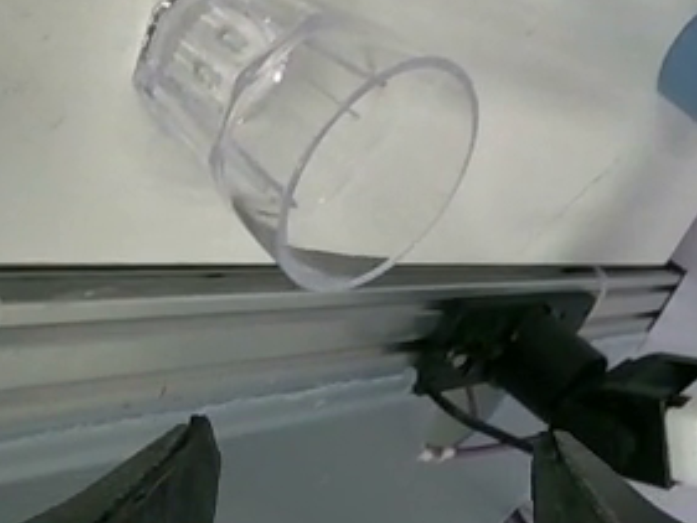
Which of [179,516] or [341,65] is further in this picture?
[341,65]

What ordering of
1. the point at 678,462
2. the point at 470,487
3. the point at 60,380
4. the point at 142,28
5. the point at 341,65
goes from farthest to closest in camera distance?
the point at 470,487 > the point at 678,462 > the point at 60,380 > the point at 142,28 > the point at 341,65

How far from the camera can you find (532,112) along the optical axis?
1.740 ft

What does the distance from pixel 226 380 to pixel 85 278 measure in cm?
11.9

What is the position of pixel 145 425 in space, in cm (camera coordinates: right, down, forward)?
(-9.2, 7.5, 44.4)

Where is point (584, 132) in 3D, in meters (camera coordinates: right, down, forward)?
(0.143, -0.078, 0.587)

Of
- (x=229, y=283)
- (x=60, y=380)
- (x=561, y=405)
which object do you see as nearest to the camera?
(x=60, y=380)

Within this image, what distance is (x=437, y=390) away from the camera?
629 mm

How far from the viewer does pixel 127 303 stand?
39.3 centimetres

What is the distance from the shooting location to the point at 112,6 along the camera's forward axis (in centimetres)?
31.4

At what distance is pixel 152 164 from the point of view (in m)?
0.363

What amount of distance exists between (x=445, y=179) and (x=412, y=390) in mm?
302

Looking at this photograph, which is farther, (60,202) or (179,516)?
(60,202)

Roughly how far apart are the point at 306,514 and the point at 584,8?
349 mm

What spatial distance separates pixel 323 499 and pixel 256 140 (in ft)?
1.260

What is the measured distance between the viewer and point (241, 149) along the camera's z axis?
29.5 cm

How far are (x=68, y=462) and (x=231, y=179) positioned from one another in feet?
0.604

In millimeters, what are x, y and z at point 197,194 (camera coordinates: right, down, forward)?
(-59, -26, 388)

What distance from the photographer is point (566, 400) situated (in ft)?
2.015

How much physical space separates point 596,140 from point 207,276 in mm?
295

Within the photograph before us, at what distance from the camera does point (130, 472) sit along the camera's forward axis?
0.123 meters

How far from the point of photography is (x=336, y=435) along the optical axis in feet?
1.914

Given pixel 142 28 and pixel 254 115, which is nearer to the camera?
pixel 254 115
